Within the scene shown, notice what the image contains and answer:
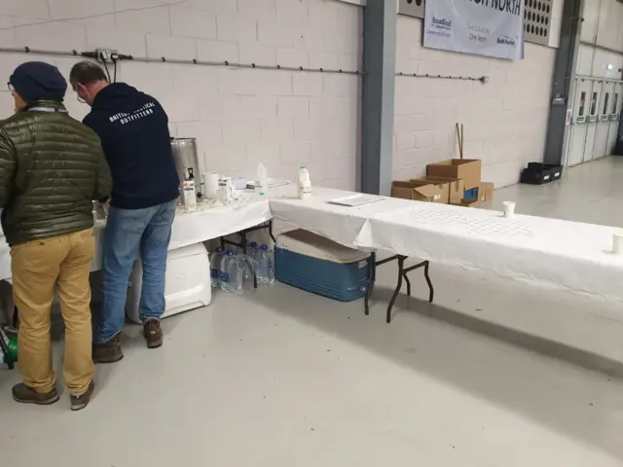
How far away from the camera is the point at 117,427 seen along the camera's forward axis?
1900 mm

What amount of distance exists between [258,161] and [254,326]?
61.1 inches

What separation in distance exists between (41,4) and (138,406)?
2215mm

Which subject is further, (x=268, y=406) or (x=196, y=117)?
(x=196, y=117)

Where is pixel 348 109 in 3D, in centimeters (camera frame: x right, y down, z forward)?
(34, -115, 452)

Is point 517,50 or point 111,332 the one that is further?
point 517,50

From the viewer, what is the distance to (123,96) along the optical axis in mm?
2139

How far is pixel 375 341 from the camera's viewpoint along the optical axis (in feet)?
8.45

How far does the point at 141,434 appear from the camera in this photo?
1861 millimetres

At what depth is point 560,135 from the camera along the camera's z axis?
811cm

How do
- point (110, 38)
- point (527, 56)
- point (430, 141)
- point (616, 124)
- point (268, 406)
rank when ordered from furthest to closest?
point (616, 124)
point (527, 56)
point (430, 141)
point (110, 38)
point (268, 406)

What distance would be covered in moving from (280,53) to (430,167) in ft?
8.14

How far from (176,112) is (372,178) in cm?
210

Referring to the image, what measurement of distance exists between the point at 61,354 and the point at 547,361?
95.4 inches

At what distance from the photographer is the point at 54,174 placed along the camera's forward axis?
70.3 inches

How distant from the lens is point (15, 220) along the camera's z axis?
1.78 m

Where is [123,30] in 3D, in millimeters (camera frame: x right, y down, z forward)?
(-1160, -1250, 2992)

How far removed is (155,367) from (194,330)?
15.8 inches

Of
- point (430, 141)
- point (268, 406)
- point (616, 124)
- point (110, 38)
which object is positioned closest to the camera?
point (268, 406)

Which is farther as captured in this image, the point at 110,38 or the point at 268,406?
the point at 110,38

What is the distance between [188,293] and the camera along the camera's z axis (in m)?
2.90

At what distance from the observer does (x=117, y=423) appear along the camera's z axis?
1924mm

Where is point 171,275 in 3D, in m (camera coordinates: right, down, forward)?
(-0.81, 0.24, 2.81)
